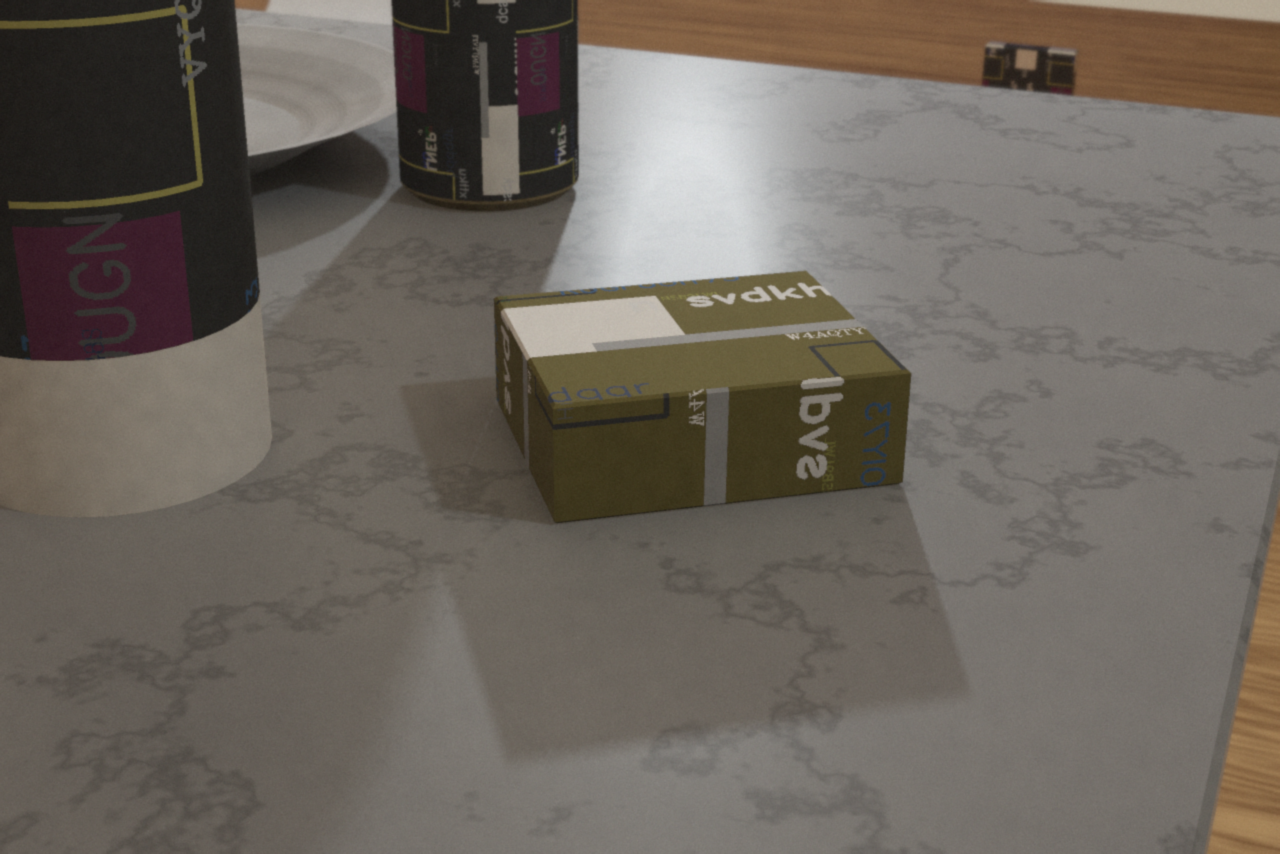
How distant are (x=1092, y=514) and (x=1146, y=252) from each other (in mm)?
201

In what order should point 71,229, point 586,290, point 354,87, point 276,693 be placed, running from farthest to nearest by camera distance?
1. point 354,87
2. point 586,290
3. point 71,229
4. point 276,693

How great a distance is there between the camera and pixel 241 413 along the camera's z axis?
0.436 meters

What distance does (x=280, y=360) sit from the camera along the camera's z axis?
50.9 centimetres

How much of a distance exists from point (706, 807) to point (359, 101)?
0.464 m

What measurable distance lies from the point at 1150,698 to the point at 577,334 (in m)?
0.168

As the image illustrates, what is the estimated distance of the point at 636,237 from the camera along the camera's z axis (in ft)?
2.003

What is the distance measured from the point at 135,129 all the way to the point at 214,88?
0.023m

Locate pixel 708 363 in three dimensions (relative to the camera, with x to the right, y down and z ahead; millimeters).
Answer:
(17, -15, 430)

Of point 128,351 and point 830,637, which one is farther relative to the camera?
point 128,351

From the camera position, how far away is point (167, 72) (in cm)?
39.0

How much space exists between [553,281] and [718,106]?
0.751 ft

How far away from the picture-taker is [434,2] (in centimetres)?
60.3

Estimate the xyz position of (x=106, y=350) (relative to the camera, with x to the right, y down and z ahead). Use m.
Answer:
(-0.121, -0.017, 0.405)

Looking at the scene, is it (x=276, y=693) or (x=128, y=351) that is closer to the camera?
(x=276, y=693)

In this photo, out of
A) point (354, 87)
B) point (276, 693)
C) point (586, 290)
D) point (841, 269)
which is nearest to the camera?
point (276, 693)

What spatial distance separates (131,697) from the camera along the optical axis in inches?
13.87

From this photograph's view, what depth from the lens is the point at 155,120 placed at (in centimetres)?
39.1

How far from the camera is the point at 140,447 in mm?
417

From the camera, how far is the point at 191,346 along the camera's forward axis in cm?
41.6

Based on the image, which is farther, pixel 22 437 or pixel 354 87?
pixel 354 87

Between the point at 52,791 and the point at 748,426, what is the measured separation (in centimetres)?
17.8

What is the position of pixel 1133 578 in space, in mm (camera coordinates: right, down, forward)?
(110, 34, 399)
